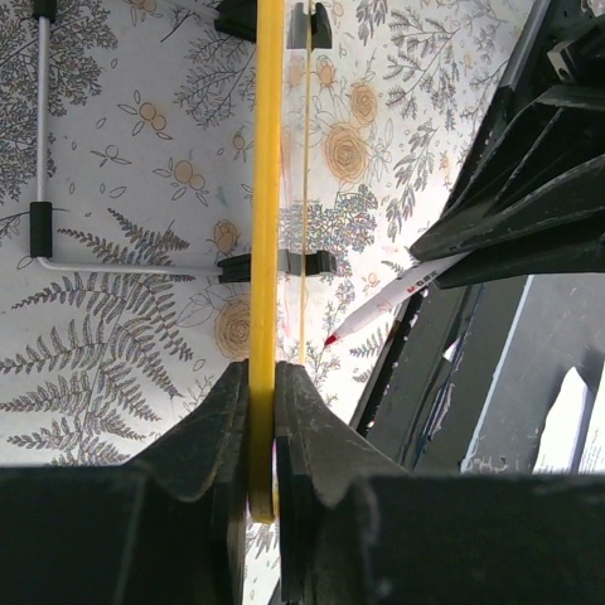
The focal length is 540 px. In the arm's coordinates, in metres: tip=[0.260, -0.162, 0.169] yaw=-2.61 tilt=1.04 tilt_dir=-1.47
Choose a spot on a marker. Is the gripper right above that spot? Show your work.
Marker: pixel (414, 280)
Spot straight below the gripper: (95, 349)
Gap right in the picture ≈ 0.101 m
Gap up in the picture ≈ 0.033 m
Picture right, in the arm's axes = (cos(yaw), sin(yaw)) = (cos(-2.61), sin(-2.61)) = (-0.862, -0.507)
Picture up, in the arm's axes = (-sin(yaw), cos(yaw)) = (0.507, -0.862)
Move = gap right × picture right + gap up × picture up = 0.101 × (-0.862, -0.507) + 0.033 × (0.507, -0.862) = (-0.070, -0.080) m
New position = tip + move = (0.260, -0.162) + (-0.070, -0.080) = (0.190, -0.242) m
Length of the move = √((-0.070)² + (-0.080)²) = 0.106 m
Lined up (within 0.02 m)? 0.106 ≥ 0.02, so no
